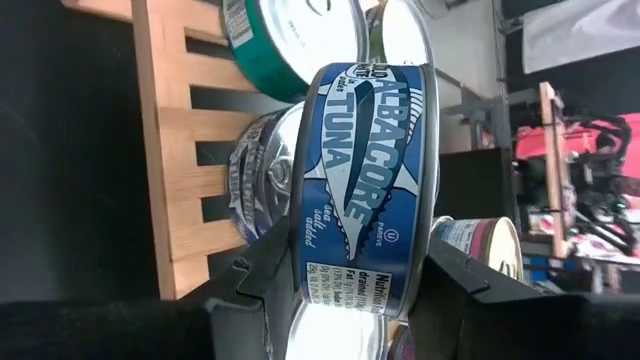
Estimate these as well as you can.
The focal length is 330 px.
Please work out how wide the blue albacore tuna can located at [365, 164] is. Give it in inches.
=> 1.4 inches
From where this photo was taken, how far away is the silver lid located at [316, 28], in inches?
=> 6.9 inches
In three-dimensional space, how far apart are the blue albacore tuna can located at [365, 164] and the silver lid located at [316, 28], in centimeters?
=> 12.4 centimeters
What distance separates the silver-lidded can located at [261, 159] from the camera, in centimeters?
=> 14.3 centimeters
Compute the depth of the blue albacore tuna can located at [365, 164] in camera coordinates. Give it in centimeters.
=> 7.9 centimeters
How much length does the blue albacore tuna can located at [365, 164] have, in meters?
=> 0.069 meters
